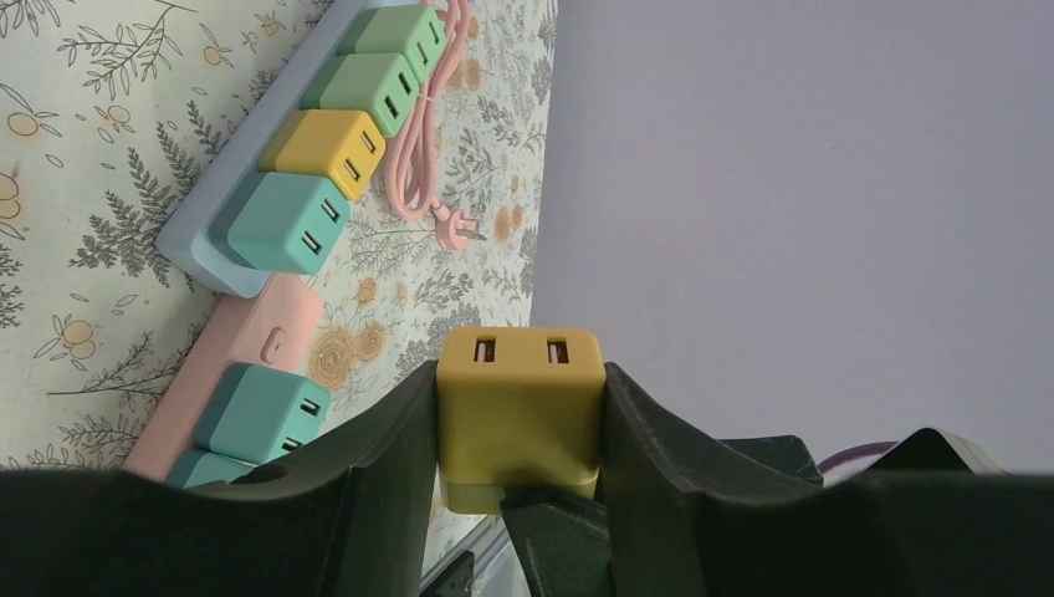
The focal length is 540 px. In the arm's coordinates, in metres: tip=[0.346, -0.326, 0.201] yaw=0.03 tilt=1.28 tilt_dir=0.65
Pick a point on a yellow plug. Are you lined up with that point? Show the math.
Yellow plug: at (521, 376)
Spot straight below the gripper: (76, 304)
Offset right in the image ≈ -0.024 m (measured in the arm's xy plane; from this camera angle, the point appears right of the landing spot)
Offset up in the image ≈ 0.010 m (measured in the arm's xy plane; from this camera angle, the point appears below the landing spot)
Image right, in the arm's axes = (cos(yaw), sin(yaw)) = (cos(0.03), sin(0.03)) = (1.000, 0.030)
Image up, in the arm's axes = (-sin(yaw), cos(yaw)) = (-0.030, 1.000)
Move = offset right × image right + offset up × image up = -0.024 × (1.000, 0.030) + 0.010 × (-0.030, 1.000) = (-0.024, 0.009) m
Goal = tip + move = (0.346, -0.326) + (-0.024, 0.009) = (0.322, -0.317) m
Distance to move = √((-0.024)² + 0.009²) = 0.026 m
Lined up (within 0.02 m)? 0.026 ≥ 0.02, so no
